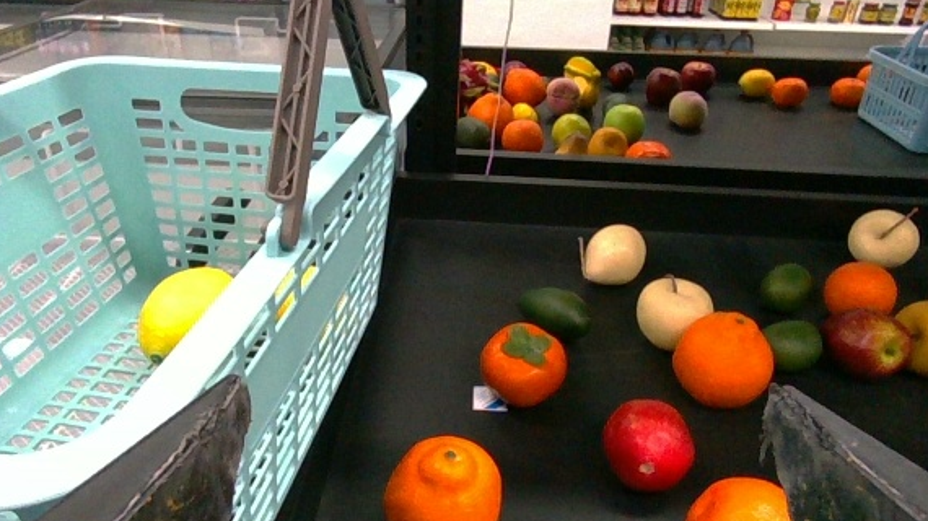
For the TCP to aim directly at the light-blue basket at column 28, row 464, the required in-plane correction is 4 in to the left and 2 in down.
